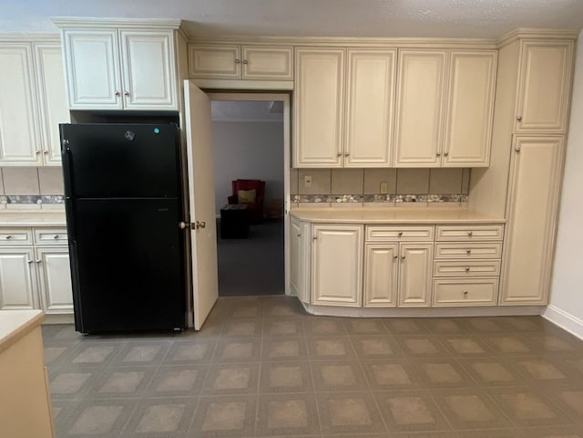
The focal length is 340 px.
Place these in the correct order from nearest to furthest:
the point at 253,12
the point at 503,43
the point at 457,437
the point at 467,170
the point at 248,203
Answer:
the point at 457,437 < the point at 253,12 < the point at 503,43 < the point at 467,170 < the point at 248,203

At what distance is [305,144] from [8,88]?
2.48 meters

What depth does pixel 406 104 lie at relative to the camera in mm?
2992

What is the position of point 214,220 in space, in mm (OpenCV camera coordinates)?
(-723, 13, 3211)

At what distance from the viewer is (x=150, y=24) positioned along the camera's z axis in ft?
8.16

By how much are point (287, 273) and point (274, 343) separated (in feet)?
3.33

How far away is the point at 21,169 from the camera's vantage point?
315 cm

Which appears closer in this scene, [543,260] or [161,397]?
[161,397]

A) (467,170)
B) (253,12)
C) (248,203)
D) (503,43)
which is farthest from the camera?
(248,203)

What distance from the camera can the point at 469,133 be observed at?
3023 millimetres

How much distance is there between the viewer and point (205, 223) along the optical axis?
2.84 metres

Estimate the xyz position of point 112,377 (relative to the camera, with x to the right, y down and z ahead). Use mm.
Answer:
(-1126, 994, 2150)

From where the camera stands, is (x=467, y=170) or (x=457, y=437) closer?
(x=457, y=437)

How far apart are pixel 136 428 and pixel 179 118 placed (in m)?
2.07

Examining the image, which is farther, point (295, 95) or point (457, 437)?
point (295, 95)

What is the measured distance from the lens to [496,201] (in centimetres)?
294

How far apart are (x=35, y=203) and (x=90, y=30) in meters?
1.69

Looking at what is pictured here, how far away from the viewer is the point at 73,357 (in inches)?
93.4

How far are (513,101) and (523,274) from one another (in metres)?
1.43

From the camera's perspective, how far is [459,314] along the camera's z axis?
299 cm

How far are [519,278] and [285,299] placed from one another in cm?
207

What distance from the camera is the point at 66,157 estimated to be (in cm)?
236

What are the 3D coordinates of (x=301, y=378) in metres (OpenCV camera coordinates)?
(0.06, 0.99, 2.13)
